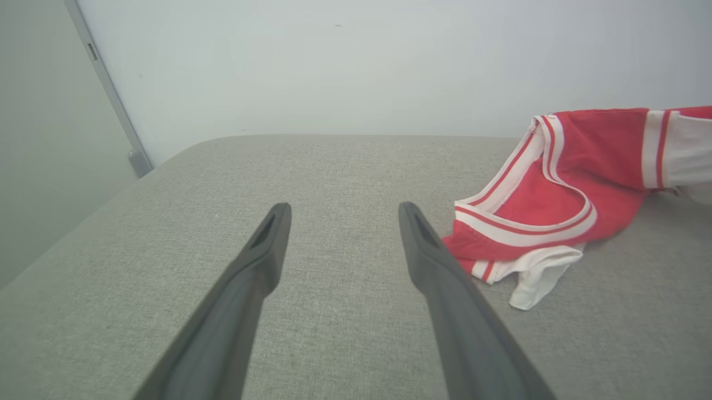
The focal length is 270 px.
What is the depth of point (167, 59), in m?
0.65
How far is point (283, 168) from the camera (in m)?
0.38
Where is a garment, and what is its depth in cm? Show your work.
Position in the image: (562, 189)
Endpoints: (543, 115), (612, 234)
Size in pixels = √((612 − 543)² + (234 − 115)²) = 138 px
Real size ≈ 12.0 cm
Distance from the camera = focal length × real size / size in pixels = 270 × 12.0 / 138 = 23.5 cm
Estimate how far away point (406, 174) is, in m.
0.34
